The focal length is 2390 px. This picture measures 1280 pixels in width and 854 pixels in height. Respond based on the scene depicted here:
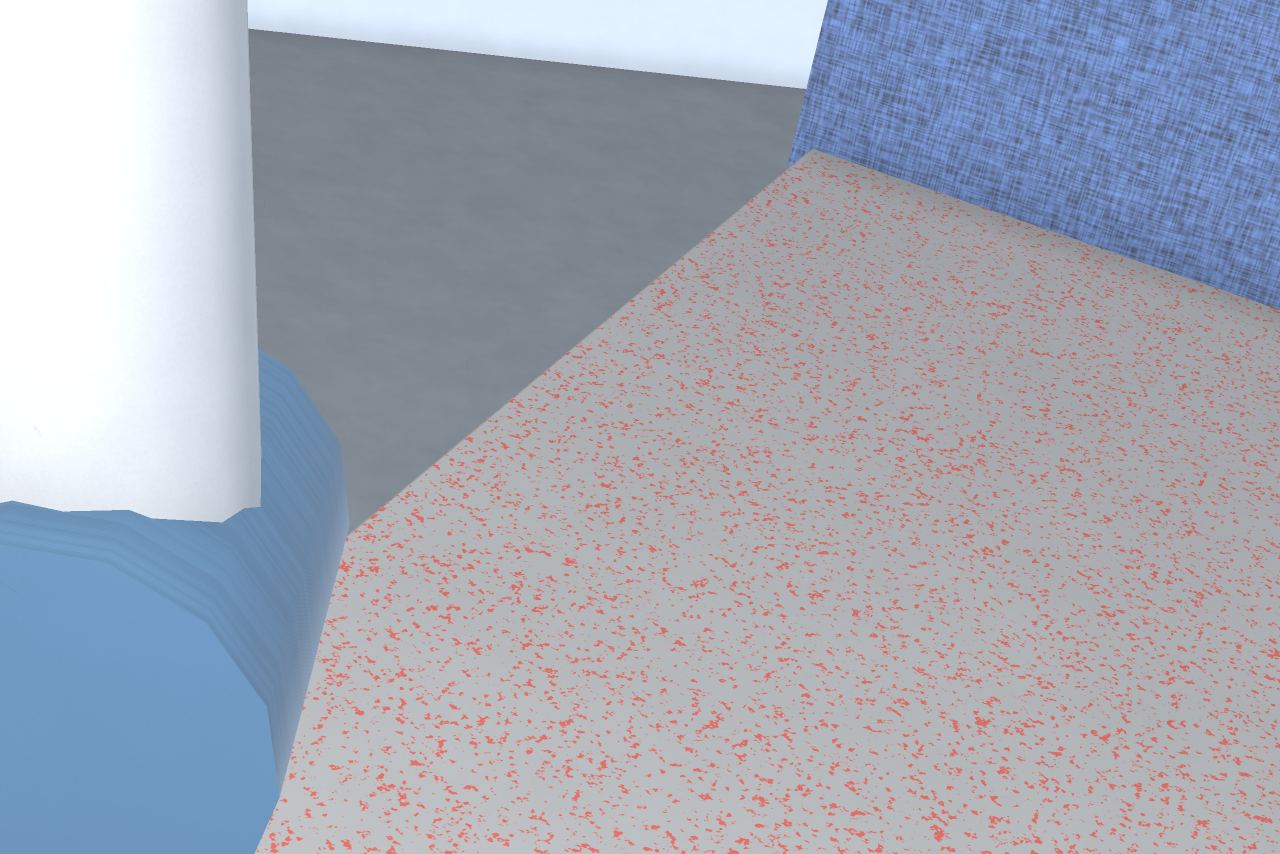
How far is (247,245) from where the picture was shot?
485 millimetres

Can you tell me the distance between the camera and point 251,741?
19.04 inches

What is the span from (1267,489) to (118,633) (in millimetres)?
722

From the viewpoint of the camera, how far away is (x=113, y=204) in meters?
0.45

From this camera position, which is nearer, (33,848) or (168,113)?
(168,113)

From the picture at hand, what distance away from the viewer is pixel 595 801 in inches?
31.01

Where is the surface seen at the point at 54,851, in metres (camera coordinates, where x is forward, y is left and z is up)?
(0.498, 0.122, -0.088)

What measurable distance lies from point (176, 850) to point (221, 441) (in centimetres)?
8.6

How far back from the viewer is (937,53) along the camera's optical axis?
4.229 feet

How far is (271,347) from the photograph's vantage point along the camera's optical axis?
242.1cm

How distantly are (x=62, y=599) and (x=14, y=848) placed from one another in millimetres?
64

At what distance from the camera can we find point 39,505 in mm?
477

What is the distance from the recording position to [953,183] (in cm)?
131.4

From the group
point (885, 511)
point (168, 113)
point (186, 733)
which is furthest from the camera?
point (885, 511)

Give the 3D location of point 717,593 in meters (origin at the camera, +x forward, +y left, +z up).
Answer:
(0.914, -0.030, -0.064)

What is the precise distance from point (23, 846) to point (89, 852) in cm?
1.4

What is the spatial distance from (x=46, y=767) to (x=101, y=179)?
0.12 m

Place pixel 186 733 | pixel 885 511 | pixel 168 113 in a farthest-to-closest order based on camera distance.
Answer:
1. pixel 885 511
2. pixel 186 733
3. pixel 168 113

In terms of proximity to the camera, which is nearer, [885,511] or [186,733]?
[186,733]

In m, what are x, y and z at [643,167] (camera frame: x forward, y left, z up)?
(3.024, -0.004, 0.328)

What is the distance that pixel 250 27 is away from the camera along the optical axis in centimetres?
317.5

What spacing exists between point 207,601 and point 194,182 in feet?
0.27
